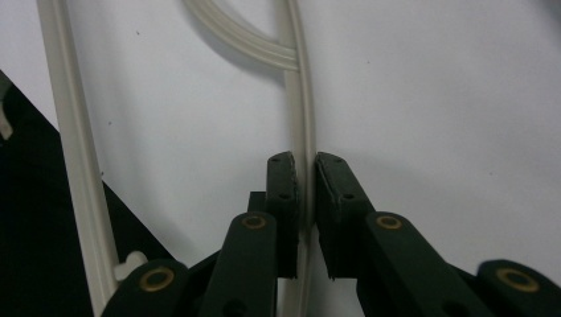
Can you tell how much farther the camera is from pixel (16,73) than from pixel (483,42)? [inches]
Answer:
0.9 inches
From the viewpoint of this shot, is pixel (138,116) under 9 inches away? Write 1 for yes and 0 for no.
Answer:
1
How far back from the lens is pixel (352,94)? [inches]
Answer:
4.5 inches
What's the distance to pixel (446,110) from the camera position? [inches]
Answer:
4.3 inches
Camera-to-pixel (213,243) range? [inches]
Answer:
4.5 inches
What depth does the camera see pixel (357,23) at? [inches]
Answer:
4.6 inches
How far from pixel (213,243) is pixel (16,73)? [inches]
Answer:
4.8 inches
